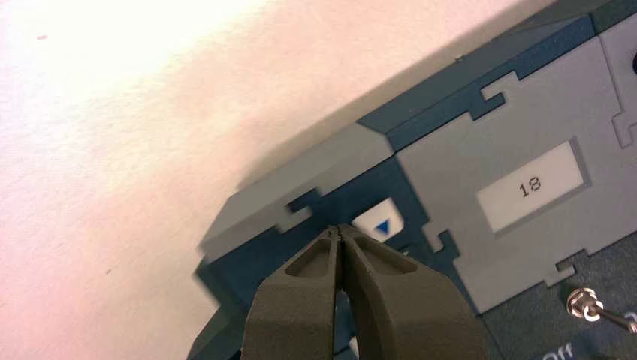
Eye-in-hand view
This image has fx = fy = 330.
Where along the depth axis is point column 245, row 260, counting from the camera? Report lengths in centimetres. 15.3 centimetres
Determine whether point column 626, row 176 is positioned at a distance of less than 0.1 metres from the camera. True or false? false
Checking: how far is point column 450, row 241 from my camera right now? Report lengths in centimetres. 15.8 centimetres
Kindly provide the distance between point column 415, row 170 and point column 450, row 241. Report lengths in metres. 0.041 metres
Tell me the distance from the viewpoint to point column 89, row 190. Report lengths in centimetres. 22.8 centimetres
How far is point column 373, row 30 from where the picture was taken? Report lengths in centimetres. 21.3 centimetres
